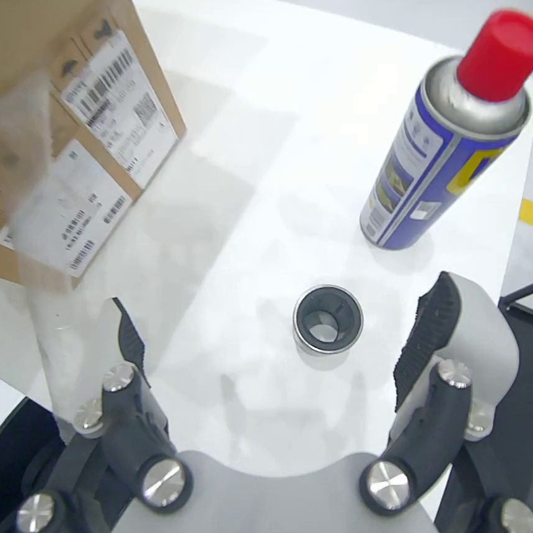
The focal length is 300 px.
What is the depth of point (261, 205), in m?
0.318
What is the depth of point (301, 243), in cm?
30.4
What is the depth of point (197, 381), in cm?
27.1
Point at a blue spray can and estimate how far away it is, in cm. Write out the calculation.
Location: (447, 151)
Edges: (414, 93), (490, 167)
Apparent size = √((490 − 414)² + (167 − 93)²) = 106 px
Real size ≈ 6.2 cm
Distance from the camera = focal length × real size / apparent size = 300 × 6.2 / 106 = 17.5 cm
